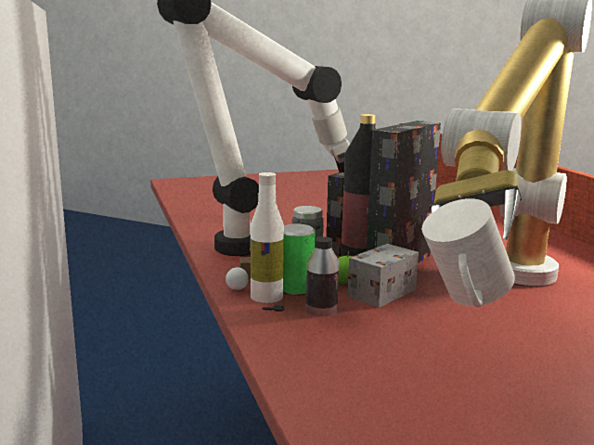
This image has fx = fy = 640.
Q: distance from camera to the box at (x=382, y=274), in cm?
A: Around 113.4 centimeters.
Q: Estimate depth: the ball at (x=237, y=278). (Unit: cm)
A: Around 119.1 centimeters.
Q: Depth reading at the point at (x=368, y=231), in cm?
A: 128.0 centimeters.
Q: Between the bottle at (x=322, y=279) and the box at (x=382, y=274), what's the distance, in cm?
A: The distance is about 11.7 centimeters.
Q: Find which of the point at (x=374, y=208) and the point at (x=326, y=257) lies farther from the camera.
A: The point at (x=374, y=208), it's more distant.
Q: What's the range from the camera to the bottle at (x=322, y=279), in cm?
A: The depth is 108.9 centimeters.
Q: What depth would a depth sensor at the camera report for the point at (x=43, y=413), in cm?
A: 85.4 centimeters from the camera.
